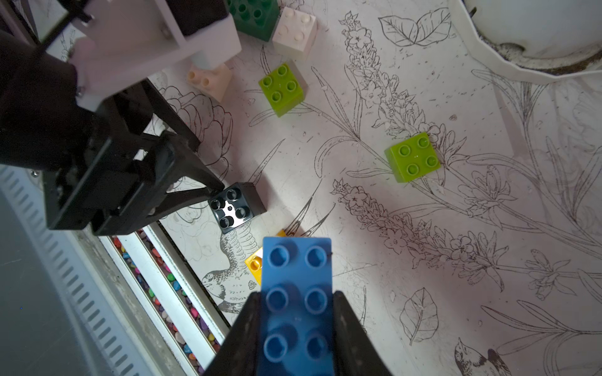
- In the actual world, the point at (x=387, y=99) is how far from the point at (x=475, y=207)?
A) 30mm
B) 60mm
C) 121mm
D) 242mm
- C
- Is the point at (x=289, y=284) more remote from the camera than the point at (x=387, y=99)?
A) No
B) Yes
- A
- How far from the point at (x=529, y=300) is the point at (x=289, y=284)?
A) 510mm
B) 233mm
- B
